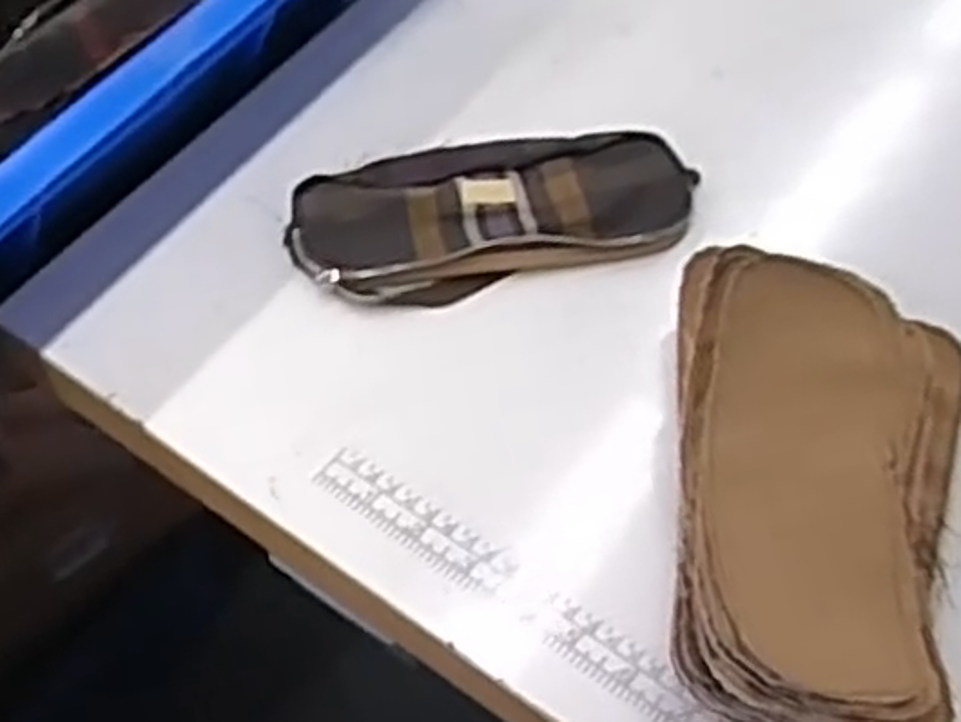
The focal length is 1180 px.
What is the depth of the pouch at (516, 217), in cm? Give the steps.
Opposite edges: (290, 256), (699, 178)
Actual size ≈ 19.5 cm
Size in pixels = √((699 − 290)² + (256 − 178)²) = 416 px
Distance from the camera = focal length × actual size ÷ size in pixels = 1180 × 19.5 ÷ 416 = 55.3 cm
